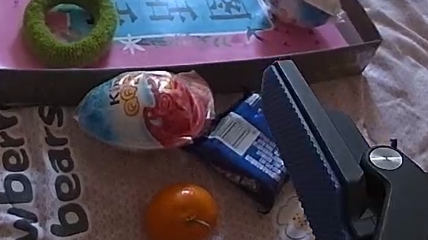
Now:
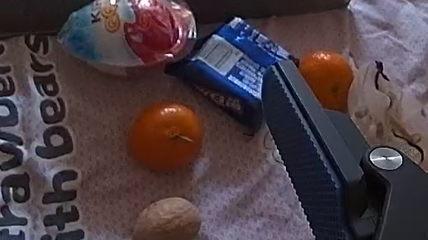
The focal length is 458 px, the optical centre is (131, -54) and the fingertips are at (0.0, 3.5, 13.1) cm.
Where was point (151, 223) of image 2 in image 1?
out of view
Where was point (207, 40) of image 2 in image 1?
[224, 118]
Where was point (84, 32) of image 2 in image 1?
[102, 113]
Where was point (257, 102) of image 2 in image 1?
[271, 183]
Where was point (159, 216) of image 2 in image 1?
out of view
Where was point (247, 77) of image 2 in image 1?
[264, 157]
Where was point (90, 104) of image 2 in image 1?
[106, 182]
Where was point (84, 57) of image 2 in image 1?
[101, 137]
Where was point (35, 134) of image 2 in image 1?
[50, 212]
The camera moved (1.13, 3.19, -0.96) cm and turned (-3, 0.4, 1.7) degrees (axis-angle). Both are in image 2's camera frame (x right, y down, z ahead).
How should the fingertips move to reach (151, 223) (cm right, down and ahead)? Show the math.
Same point in image 1: out of view, so can't triangulate
Estimated depth ≈ 18.8 cm
Right of the camera ≈ 1.0 cm
Down from the camera ≈ 13.1 cm
From the fingertips = (right, down, depth) - fingertips = (1.0, 13.1, 18.8) - (0.0, 3.5, 13.1) = (1.0, 9.6, 5.7) cm
Between the fingers? no
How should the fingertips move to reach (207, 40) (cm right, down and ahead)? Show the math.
Same point in image 1: (224, 118)
Lens distortion: too large to triangulate
Estimated depth ≈ 28.1 cm
Right of the camera ≈ 4.8 cm
Down from the camera ≈ 6.0 cm
From the fingertips = (right, down, depth) - fingertips = (4.8, 6.0, 28.1) - (0.0, 3.5, 13.1) = (4.8, 2.5, 15.0) cm
Between the fingers? no
